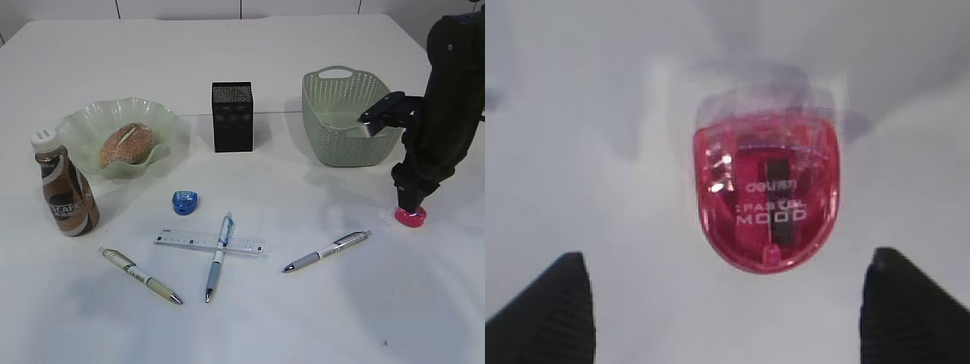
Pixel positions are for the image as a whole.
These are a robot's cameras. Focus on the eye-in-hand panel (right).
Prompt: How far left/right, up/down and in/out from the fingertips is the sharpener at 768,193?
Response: Right: 1.1 cm, then up: 0.1 cm, then forward: 2.8 cm.

